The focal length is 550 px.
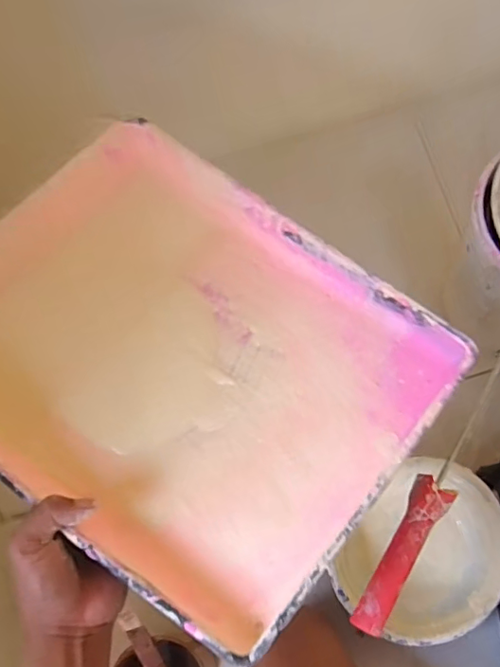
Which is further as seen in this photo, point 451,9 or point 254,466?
point 451,9

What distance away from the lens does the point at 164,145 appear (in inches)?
20.66

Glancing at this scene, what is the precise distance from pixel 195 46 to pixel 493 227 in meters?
0.46

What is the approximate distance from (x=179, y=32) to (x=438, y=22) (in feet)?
1.04

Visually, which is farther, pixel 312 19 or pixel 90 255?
pixel 312 19

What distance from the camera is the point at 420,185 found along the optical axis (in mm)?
791

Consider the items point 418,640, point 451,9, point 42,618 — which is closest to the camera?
point 42,618

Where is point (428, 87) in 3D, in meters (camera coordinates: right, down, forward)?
(0.245, -0.314, 0.785)

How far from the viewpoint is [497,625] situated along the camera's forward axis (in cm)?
54.2

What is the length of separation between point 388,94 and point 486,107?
13.2 centimetres

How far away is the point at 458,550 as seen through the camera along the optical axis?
58.9cm

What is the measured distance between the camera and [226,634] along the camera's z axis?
0.34 m

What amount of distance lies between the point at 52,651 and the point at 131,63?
0.69 meters

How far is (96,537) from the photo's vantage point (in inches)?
15.06

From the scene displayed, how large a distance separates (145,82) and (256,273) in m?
0.42

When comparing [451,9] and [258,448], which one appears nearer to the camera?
[258,448]

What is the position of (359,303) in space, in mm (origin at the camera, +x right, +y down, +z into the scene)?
(92, -20, 454)

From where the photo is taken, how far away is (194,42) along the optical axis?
79.0cm

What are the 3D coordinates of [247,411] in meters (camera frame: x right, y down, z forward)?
(0.001, 0.065, 0.433)

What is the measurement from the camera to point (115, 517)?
39.4cm

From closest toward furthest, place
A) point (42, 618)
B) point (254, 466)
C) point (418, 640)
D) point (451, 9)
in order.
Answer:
point (42, 618) → point (254, 466) → point (418, 640) → point (451, 9)

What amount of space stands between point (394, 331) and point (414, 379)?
45 mm

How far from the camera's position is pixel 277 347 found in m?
0.46
